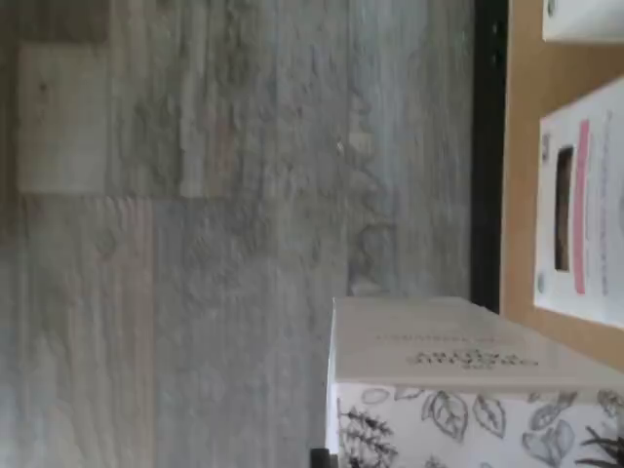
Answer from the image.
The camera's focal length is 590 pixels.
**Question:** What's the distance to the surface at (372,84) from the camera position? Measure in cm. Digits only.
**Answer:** 44.6

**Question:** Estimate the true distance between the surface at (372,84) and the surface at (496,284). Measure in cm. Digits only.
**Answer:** 18.0

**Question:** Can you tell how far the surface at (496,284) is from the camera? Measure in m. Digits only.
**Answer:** 0.454

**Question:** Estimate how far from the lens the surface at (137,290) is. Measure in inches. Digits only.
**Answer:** 17.1

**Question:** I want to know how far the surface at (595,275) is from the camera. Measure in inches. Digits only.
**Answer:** 12.1

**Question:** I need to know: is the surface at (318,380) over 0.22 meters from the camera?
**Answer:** Yes.

